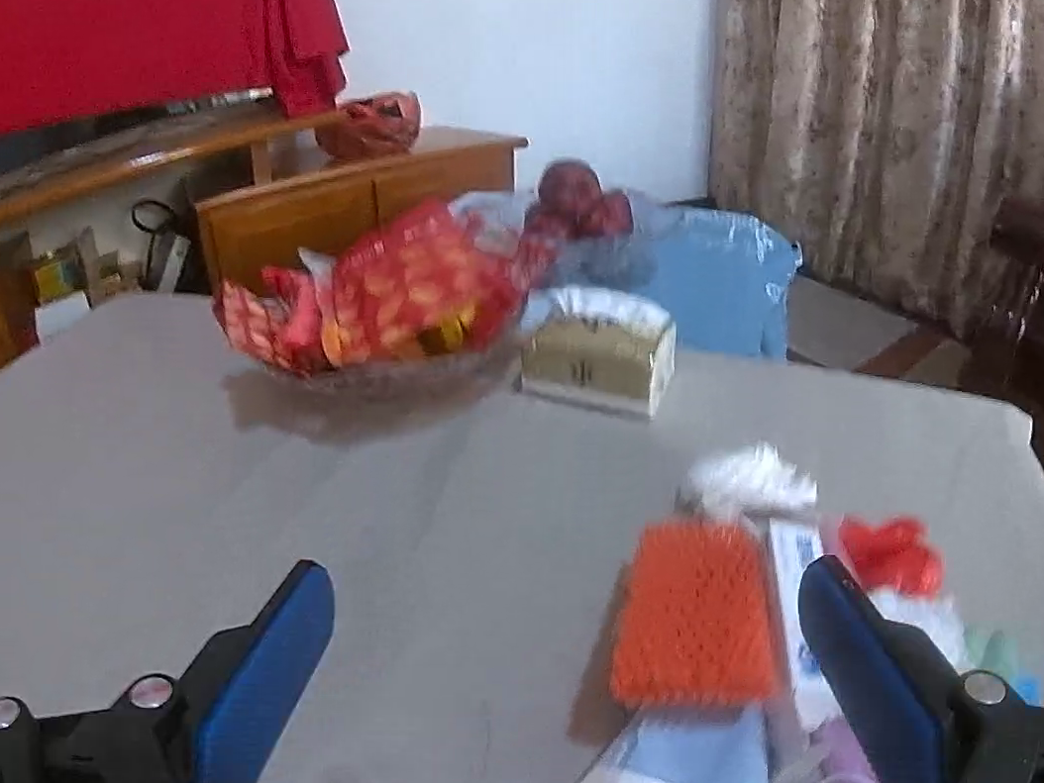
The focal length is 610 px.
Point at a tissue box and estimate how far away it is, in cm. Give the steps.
Pixel: (599, 362)
Opposite edges: (587, 406), (612, 291)
Size in the image = √((612 - 587)² + (406 - 291)²) = 118 px
True size ≈ 10.1 cm
Depth = focal length × true size / size in the image = 610 × 10.1 / 118 = 52.2 cm
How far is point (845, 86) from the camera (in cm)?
183.2
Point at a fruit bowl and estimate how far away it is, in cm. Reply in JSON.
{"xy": [580, 204], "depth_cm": 70.0}
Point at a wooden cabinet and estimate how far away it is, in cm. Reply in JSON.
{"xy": [357, 194], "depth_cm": 123.1}
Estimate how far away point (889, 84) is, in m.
1.71
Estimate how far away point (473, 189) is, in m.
1.42
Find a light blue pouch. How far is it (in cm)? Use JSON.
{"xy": [680, 772], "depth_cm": 21.4}
